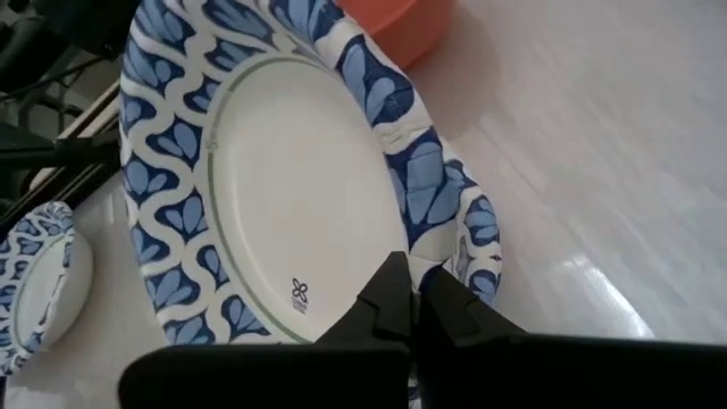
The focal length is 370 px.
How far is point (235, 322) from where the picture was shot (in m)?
0.170

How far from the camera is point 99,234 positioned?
1.420 ft

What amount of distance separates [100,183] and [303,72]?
1.456ft

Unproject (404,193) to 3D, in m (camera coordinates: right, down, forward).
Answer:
(0.009, -0.003, 0.088)

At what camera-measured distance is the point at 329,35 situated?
9.6 centimetres

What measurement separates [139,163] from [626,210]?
0.820ft

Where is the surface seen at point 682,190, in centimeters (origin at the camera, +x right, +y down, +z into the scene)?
(16.6, -0.8, 19.2)

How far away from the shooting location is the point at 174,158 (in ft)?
0.573

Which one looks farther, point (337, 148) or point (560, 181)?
point (560, 181)

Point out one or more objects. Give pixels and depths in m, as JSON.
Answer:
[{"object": "patterned plate", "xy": [284, 194], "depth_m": 0.170}]

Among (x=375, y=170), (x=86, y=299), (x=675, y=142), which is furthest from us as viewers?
(x=86, y=299)

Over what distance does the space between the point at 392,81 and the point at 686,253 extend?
186 millimetres

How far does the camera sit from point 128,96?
162mm

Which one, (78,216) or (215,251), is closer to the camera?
(215,251)

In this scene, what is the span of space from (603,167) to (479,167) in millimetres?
71

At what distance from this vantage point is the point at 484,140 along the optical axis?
0.838 feet

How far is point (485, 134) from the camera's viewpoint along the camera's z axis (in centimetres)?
25.7

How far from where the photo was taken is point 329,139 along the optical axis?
0.501ft
